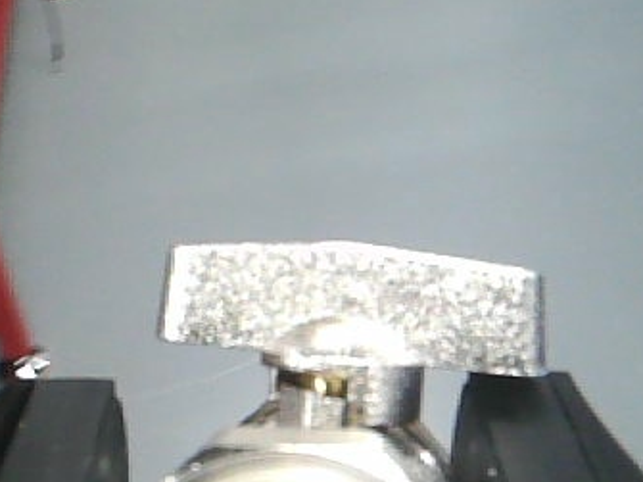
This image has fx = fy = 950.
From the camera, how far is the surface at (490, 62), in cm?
The camera is 202.9 centimetres from the surface at (490, 62).
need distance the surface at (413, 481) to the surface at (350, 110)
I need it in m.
Estimated: 1.849 metres.
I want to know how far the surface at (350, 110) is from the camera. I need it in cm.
I'd say 192.9 centimetres.
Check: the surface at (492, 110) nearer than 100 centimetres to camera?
No.
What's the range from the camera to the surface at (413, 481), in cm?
The depth is 10.3 centimetres.
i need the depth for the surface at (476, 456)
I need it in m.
Roughly 0.108 metres.
